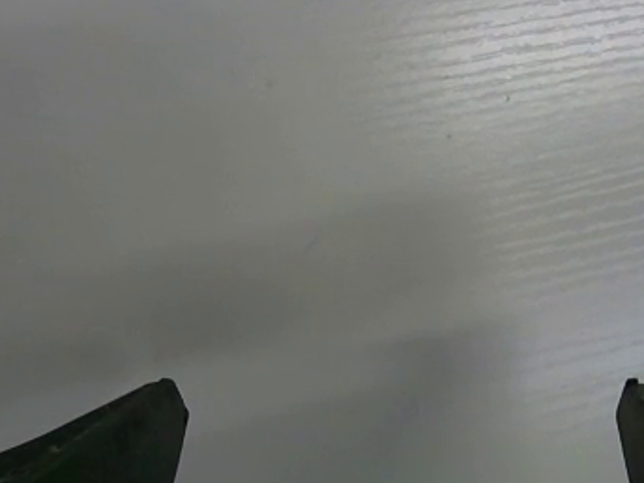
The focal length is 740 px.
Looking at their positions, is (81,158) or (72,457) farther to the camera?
(81,158)

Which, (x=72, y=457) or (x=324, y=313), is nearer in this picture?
(x=72, y=457)

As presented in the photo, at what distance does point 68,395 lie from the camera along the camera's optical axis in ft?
0.628

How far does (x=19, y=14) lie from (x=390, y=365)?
0.384 feet

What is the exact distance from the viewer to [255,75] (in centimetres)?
17.7

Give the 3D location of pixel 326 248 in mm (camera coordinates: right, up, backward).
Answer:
(2, -2, -184)

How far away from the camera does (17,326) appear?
0.188m

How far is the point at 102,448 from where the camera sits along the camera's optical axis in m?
0.120

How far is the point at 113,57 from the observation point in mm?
176

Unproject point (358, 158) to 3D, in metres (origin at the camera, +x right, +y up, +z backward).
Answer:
(0.009, 0.020, -0.180)

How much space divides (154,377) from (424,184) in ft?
0.273

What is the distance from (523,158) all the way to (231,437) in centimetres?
10.4

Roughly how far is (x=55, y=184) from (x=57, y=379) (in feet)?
0.158

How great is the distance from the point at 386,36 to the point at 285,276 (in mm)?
62

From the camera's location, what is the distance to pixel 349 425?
19.4 centimetres

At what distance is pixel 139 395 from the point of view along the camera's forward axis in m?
0.141

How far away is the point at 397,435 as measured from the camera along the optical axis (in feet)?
0.638

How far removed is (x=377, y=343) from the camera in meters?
0.189

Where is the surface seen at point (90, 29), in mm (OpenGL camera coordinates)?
(-50, 46, -175)

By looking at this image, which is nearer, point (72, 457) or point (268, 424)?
point (72, 457)

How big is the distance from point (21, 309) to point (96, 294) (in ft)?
0.059
